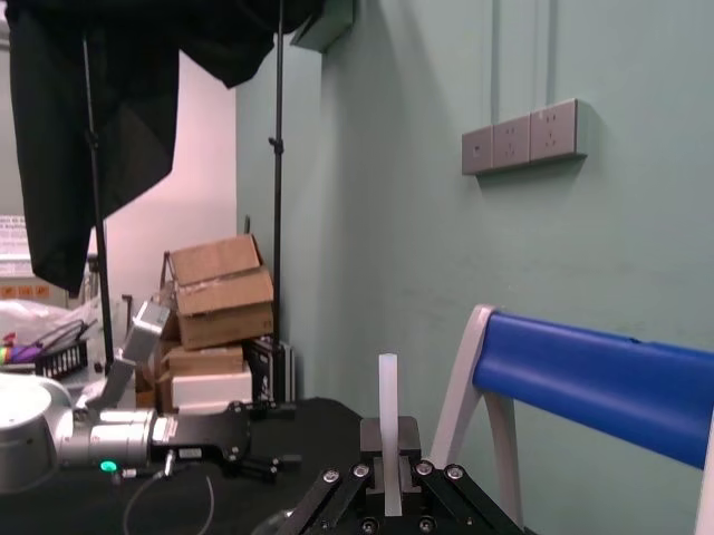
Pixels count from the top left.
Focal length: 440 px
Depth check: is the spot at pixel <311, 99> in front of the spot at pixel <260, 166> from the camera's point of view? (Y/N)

Y

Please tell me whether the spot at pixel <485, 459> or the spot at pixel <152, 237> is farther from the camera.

the spot at pixel <152, 237>

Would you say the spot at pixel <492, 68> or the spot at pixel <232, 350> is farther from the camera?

the spot at pixel <232, 350>

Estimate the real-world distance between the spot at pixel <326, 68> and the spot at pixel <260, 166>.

about 2.7 feet

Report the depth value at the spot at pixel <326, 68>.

about 5.1 feet

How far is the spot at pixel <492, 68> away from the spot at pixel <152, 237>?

about 7.1 feet

